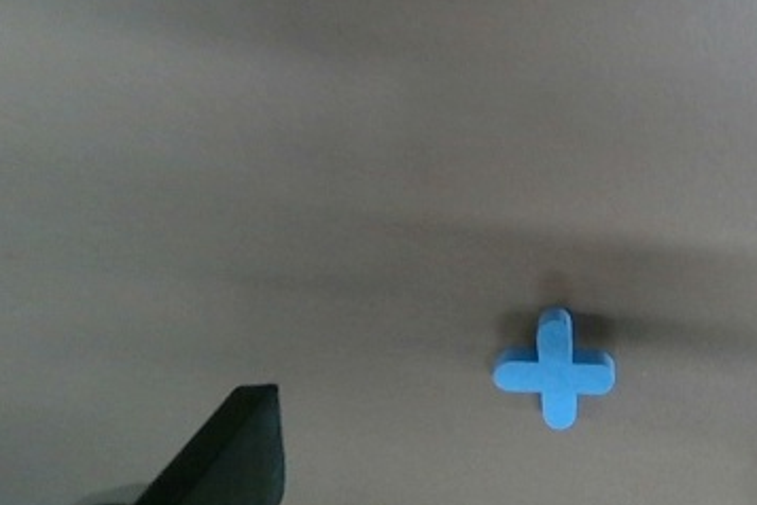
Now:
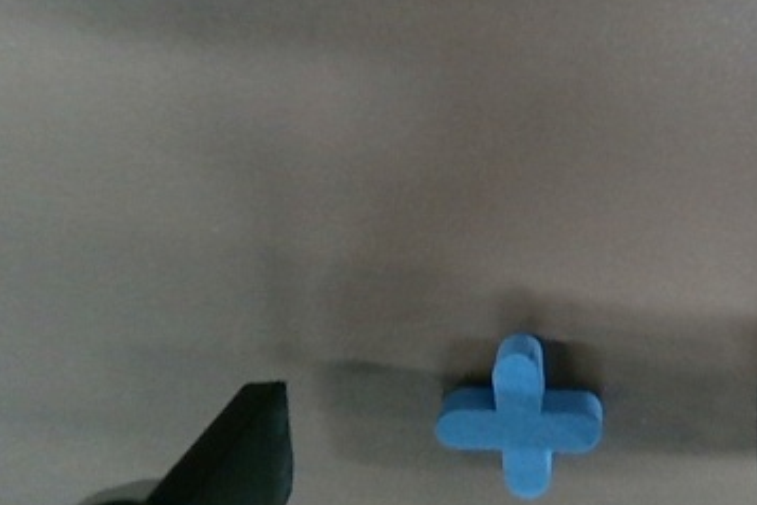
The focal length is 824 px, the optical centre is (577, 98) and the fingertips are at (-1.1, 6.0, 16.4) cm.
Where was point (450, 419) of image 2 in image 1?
[504, 368]
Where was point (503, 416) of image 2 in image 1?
[543, 366]
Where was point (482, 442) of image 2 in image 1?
[527, 386]
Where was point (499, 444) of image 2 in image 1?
[539, 387]
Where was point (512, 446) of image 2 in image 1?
[549, 389]
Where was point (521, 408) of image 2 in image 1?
[556, 360]
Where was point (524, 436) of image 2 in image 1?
[558, 381]
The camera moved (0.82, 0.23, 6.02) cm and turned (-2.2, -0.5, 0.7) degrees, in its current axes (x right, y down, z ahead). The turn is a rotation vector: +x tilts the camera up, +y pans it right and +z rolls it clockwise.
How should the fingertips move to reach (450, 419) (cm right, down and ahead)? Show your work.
Same point in image 1: (504, 368)
Lens distortion: small
Corrected for the turn = (504, 368) rotated by (2.2, 0.5, -0.7) degrees = (515, 334)
Disparity in y = 334 - 419 = -85 px
Pixels from centre = 334 - 98 = 236 px
Depth = (focal length * move down - pixels from centre * move ahead) / disparity = (824 * 0.23 - 236 * 6.02) / (-85) = (189.52 - 1420.72) / (-85) = -1231.2 / (-85) = 14.5 cm
Right of the camera = (x - centre x) * depth / focal length = (450 - 577) * 14.5 / 824 = -2.2 cm
Down from the camera = (y - centre y) * depth / focal length = (419 - 98) * 14.5 / 824 = 5.6 cm
Offset = (right, down, depth) - fingertips = (-2.2, 5.6, 14.5) - (-1.1, 6.0, 16.4) = (-1.1, -0.4, -1.9) cm
Is that point where the fingertips would close? yes
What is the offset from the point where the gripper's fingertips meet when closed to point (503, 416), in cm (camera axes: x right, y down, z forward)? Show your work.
Same point in image 1: (543, 366)
Lens distortion: small
Corrected for the turn = (543, 366) rotated by (2.2, 0.5, -0.7) degrees = (554, 332)
Disparity in y = 332 - 416 = -84 px
Pixels from centre = 332 - 98 = 234 px
Depth = (focal length * move down - pixels from centre * move ahead) / disparity = (824 * 0.23 - 234 * 6.02) / (-84) = (189.52 - 1408.68) / (-84) = -1219.16 / (-84) = 14.5 cm
Right of the camera = (x - centre x) * depth / focal length = (503 - 577) * 14.5 / 824 = -1.3 cm
Down from the camera = (y - centre y) * depth / focal length = (416 - 98) * 14.5 / 824 = 5.6 cm
Offset = (right, down, depth) - fingertips = (-1.3, 5.6, 14.5) - (-1.1, 6.0, 16.4) = (-0.2, -0.4, -1.9) cm
Is that point where the fingertips would close? yes
